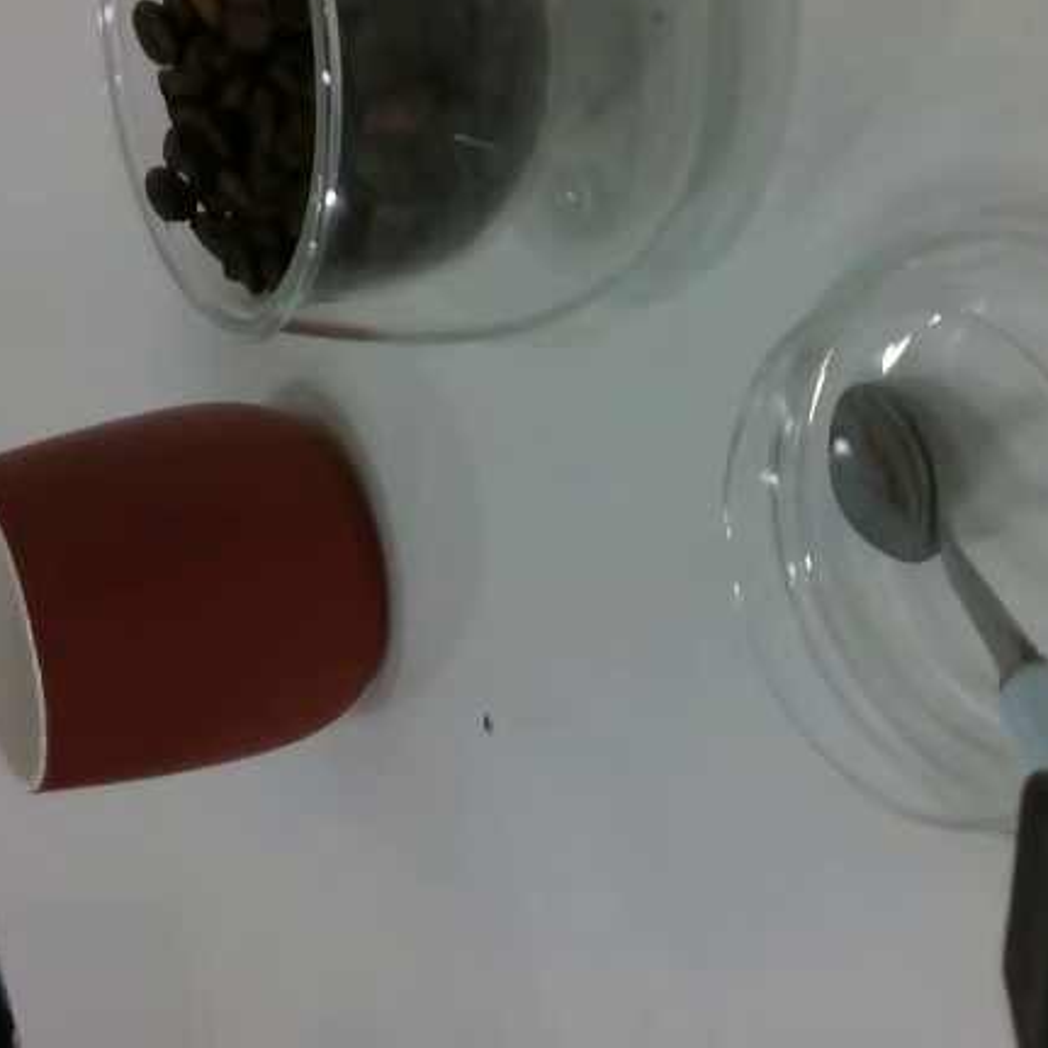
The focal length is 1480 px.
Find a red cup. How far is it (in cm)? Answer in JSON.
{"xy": [168, 592], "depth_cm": 34.4}
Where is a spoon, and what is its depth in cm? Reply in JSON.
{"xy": [898, 465], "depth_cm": 22.1}
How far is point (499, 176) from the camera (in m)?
0.229
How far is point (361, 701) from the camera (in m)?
0.408
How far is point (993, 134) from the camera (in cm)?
20.7
